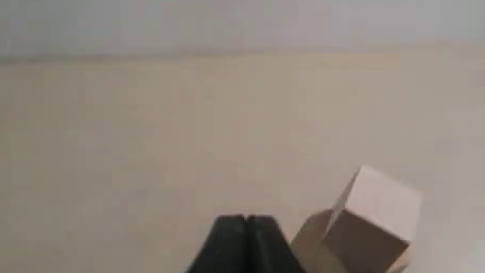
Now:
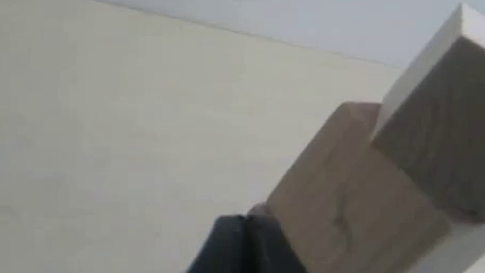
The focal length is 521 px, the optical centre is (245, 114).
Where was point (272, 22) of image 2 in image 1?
[308, 40]
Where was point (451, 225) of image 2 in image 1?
out of view
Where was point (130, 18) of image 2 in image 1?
[196, 69]
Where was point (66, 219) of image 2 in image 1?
[182, 247]
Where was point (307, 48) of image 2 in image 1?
[342, 51]
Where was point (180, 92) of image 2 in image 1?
[242, 129]
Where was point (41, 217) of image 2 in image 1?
[168, 248]
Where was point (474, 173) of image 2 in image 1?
[363, 261]
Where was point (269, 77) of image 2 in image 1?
[310, 92]
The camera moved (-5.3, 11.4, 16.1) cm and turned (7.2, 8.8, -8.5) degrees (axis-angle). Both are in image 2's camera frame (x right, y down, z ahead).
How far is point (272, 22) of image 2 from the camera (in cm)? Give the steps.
Match in image 1: (308, 40)
Lens distortion: small
With the camera's turn undone = (308, 40) rotated by (-7.2, -8.8, 8.5) degrees = (233, 110)
Shift in y = 110 - 22 = 88 px
Pixels from centre = 110 - 114 = -4 px
Depth = (focal length · move down - pixels from centre · move ahead) / shift = (521 · 11.4 - (-4) · 16.1) / 88 = (5939.4 - (-64.4)) / 88 = 6003.8 / 88 = 68.2 cm
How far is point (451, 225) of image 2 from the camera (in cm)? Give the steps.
Match in image 1: out of view, so can't triangulate
Depth by eye ≈ 13.6 cm
